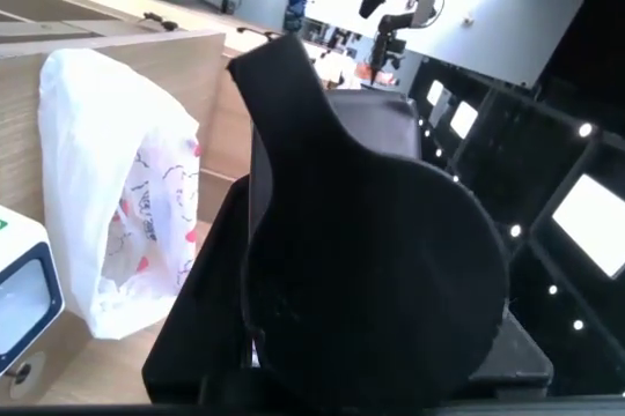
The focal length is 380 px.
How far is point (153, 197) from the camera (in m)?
0.495
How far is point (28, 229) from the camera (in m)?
0.316
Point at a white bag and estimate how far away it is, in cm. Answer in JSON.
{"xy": [118, 128], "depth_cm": 34.5}
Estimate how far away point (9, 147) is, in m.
0.329
